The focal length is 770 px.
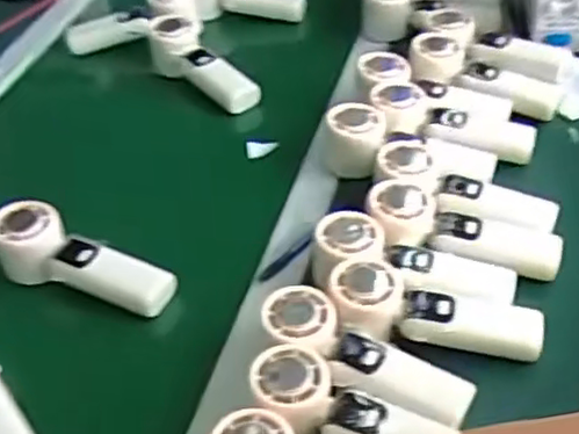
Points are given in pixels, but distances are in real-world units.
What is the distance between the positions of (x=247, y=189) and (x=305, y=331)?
0.734 m

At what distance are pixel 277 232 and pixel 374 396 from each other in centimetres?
22.2

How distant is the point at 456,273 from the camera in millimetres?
608

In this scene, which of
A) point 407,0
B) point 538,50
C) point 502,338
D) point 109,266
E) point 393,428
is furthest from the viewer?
point 407,0

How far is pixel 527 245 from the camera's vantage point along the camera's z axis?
635mm

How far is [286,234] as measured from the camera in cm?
70.8

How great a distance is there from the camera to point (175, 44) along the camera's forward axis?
2.995 feet

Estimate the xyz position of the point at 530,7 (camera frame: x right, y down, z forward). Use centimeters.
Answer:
(32.8, -28.4, 104.5)

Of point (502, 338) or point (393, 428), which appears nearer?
point (393, 428)

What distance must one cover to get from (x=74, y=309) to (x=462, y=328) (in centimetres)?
33.6

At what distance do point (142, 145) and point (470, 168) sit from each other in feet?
2.014

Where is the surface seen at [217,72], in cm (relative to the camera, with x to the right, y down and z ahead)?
(-8.0, -16.1, 88.4)

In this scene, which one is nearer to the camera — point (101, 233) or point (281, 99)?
point (281, 99)

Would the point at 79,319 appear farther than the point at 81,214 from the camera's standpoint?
No

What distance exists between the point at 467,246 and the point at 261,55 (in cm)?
47.9

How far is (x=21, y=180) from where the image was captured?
1.230 metres

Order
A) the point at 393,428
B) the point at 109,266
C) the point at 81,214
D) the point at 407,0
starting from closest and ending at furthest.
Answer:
the point at 393,428 → the point at 109,266 → the point at 407,0 → the point at 81,214

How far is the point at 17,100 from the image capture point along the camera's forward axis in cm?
110.6

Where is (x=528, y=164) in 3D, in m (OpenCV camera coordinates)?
(0.233, -0.052, 0.739)

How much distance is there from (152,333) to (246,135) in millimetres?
318

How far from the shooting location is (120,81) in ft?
3.472

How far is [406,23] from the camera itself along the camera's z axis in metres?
0.947

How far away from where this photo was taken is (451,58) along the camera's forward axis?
828 mm
